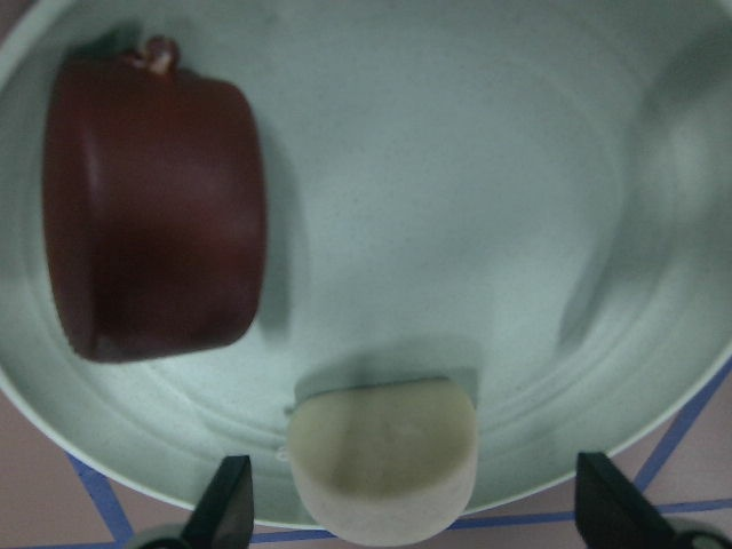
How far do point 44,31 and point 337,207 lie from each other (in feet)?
0.24

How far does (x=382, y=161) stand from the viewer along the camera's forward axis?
132 mm

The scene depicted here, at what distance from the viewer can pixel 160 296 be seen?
0.312ft

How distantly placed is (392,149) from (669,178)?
0.07 metres

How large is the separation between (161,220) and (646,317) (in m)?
0.15

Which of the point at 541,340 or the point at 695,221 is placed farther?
the point at 541,340

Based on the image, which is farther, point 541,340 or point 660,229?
point 541,340

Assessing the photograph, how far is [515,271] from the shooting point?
0.520 feet

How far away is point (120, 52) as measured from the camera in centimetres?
9.9

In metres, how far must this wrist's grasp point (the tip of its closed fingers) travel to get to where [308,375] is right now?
0.04

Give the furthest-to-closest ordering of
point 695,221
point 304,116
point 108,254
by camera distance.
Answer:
point 695,221 > point 304,116 > point 108,254

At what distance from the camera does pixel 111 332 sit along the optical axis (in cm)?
9.5

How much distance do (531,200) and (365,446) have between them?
0.09 metres

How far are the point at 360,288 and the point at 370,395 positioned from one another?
0.04 m

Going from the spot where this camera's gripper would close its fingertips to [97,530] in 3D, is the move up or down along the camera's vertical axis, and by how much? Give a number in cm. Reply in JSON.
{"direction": "down", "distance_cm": 5.6}

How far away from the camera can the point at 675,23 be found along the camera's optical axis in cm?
10.4

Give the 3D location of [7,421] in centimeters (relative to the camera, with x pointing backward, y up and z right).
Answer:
(-18.6, -5.2, -12.9)

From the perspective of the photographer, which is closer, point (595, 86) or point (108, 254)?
point (108, 254)

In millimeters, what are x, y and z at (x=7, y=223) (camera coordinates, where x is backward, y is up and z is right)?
(-115, 11, -80)

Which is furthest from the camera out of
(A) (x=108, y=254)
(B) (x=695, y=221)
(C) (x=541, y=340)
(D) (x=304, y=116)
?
(C) (x=541, y=340)

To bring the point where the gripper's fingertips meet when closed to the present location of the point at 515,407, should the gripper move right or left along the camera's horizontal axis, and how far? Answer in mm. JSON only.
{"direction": "right", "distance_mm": 41}

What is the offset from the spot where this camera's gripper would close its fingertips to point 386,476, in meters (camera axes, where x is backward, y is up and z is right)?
(-0.002, -0.004, -0.007)

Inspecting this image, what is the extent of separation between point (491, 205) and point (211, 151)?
0.260ft

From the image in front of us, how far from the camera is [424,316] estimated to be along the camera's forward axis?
6.58 inches

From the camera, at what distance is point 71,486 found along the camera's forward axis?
0.701 feet

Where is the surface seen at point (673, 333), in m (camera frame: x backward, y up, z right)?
(-0.164, -0.019, 0.094)

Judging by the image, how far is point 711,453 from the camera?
0.799 feet
